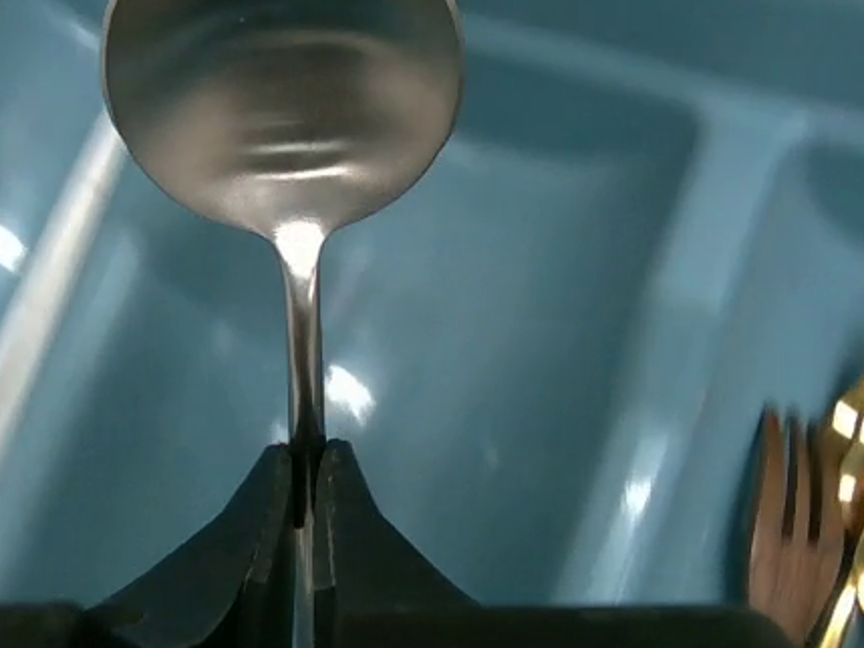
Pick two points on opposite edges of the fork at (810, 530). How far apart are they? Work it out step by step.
Real size ≈ 2.0 cm
Edges: (753, 525), (842, 533)
Size in pixels = sqrt((842 - 753)^2 + (533 - 525)^2) = 89 px
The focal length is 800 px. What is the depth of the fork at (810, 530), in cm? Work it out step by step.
Depth = focal length * real size / size in pixels = 800 * 2.0 / 89 = 18.0 cm
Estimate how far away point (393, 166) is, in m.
0.117
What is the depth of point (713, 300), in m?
0.168
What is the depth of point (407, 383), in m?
0.226
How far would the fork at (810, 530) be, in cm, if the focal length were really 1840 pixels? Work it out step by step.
Depth = focal length * real size / size in pixels = 1840 * 2.0 / 89 = 41.3 cm
